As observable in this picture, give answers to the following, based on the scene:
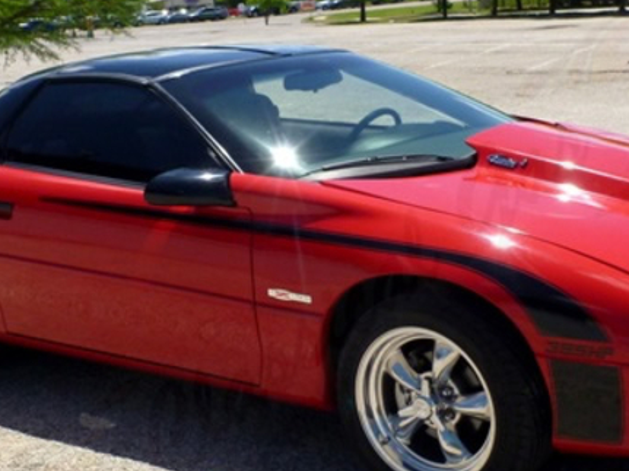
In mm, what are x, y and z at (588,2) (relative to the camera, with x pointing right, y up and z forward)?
(15812, 13444, 73925)

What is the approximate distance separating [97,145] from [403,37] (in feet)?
129

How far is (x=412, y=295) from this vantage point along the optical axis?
380 cm

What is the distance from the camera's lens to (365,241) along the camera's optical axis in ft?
12.8

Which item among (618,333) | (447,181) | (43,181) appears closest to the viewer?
(618,333)

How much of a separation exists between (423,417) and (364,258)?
523 mm

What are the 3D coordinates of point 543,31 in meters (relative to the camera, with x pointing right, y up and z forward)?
(7.23, 6.44, 40.49)

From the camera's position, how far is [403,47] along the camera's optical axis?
35.8m

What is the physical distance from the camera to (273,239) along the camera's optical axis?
13.5 ft

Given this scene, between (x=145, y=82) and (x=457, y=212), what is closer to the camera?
(x=457, y=212)

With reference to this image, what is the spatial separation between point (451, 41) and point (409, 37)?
6.37 metres

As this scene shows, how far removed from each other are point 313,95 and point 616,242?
1622 mm

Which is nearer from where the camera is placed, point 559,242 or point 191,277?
point 559,242

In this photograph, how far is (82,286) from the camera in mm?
4736

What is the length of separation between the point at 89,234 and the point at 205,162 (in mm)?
547

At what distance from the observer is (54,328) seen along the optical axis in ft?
16.1

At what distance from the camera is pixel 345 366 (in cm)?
400

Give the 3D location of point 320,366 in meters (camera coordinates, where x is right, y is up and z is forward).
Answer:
(0.02, -0.42, 4.10)

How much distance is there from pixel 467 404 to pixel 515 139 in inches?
41.6

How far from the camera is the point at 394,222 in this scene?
387 cm

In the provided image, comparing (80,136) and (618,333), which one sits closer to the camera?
(618,333)

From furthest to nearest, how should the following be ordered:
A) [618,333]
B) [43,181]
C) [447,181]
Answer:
1. [43,181]
2. [447,181]
3. [618,333]

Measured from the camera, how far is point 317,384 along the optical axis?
13.6 feet
